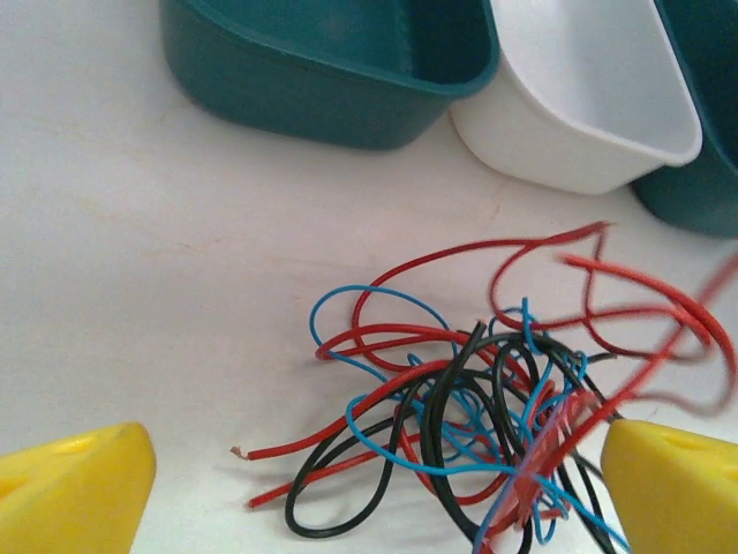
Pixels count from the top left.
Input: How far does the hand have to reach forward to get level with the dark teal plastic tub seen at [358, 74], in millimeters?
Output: 131 mm
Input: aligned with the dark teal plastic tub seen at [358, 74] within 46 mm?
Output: No
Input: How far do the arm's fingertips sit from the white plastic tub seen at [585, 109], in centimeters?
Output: 35.3 cm
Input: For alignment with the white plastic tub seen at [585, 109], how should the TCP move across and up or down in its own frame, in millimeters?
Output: 166 mm right, 37 mm up
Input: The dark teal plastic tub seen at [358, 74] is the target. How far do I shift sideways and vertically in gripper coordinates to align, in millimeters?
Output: 7 mm left, 66 mm up
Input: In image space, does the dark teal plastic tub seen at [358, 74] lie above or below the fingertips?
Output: Above
